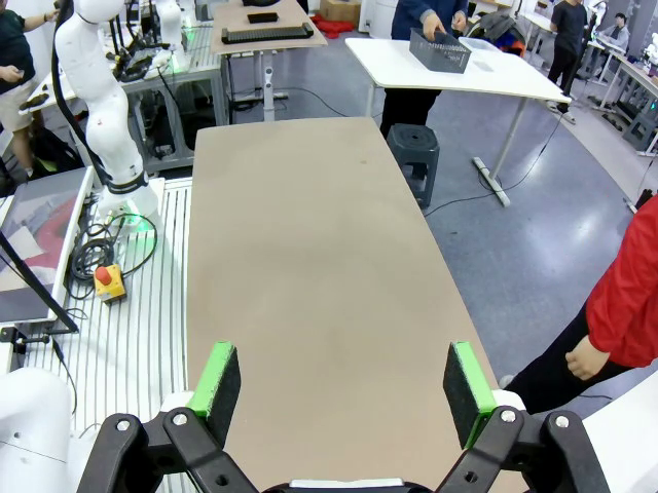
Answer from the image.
* **the spot at (385,311) or the spot at (335,232) farther away:** the spot at (335,232)
* **the spot at (537,242) camera depth:** 2.15 meters
* **sensor-to-spot at (558,114) distance:** 3.36 meters
* **Distance (the spot at (225,29), the spot at (446,173)):** 1.70 meters
* **camera depth of the spot at (446,173):** 2.48 meters
* **farther from viewpoint the spot at (337,294) vs the spot at (225,29):** the spot at (225,29)
